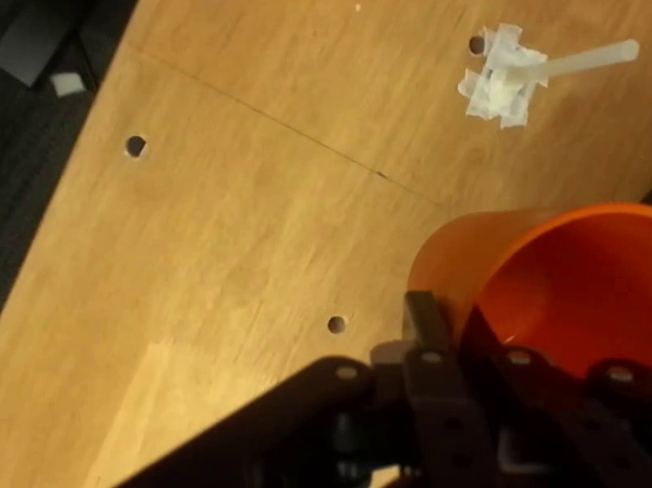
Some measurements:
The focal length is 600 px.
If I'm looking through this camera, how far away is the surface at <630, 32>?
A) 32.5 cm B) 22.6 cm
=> A
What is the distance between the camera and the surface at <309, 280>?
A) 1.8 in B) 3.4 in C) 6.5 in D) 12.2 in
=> D
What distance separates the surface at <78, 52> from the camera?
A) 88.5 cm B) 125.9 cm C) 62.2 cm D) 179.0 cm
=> A
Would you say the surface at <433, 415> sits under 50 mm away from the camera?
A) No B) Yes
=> A
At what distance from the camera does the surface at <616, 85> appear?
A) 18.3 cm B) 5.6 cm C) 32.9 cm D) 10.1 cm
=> C
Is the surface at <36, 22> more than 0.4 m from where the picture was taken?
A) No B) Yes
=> B
